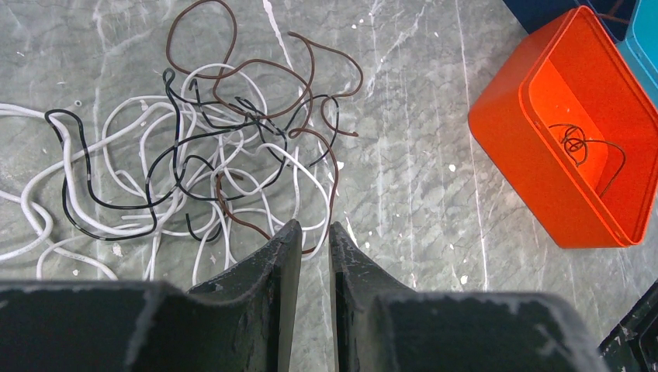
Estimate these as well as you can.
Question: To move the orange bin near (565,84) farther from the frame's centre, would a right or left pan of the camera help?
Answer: left

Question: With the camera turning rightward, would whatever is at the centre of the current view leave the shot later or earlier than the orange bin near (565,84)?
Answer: earlier

